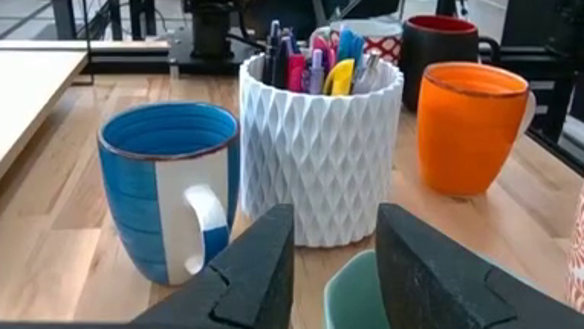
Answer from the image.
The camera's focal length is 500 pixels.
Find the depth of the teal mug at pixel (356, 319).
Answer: 0.20 m
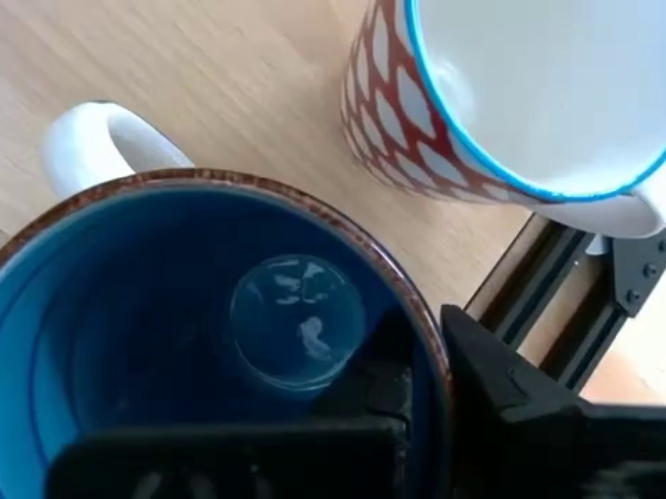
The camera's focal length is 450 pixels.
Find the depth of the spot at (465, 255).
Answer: 0.21 m
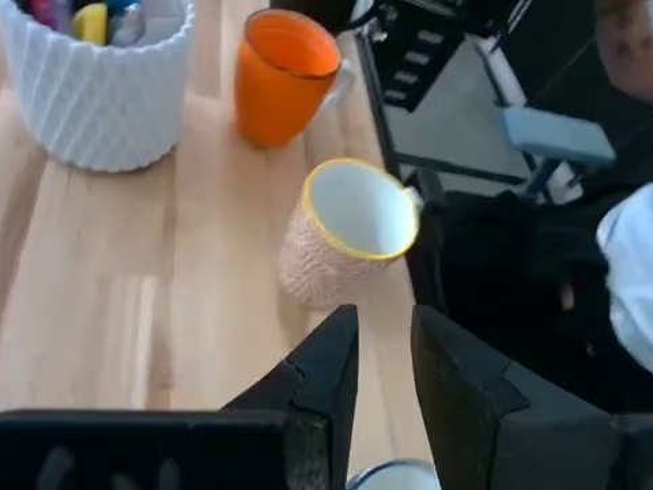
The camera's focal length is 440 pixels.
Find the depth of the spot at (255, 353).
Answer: 0.34 m
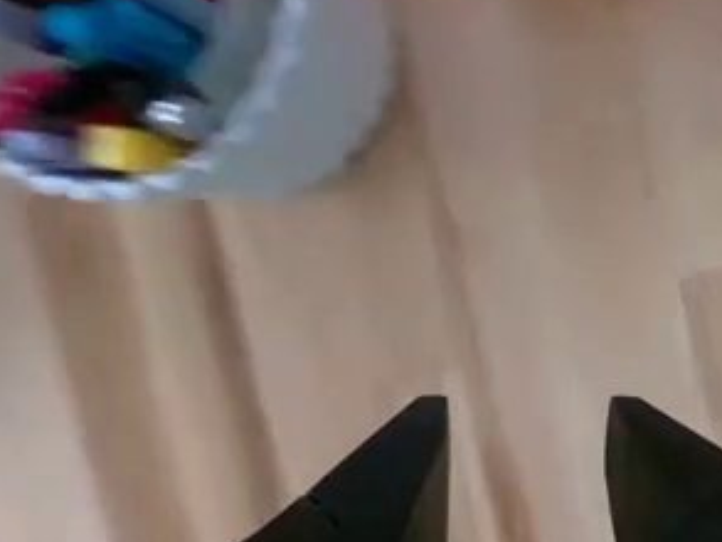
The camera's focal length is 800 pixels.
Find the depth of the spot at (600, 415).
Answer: 0.31 m
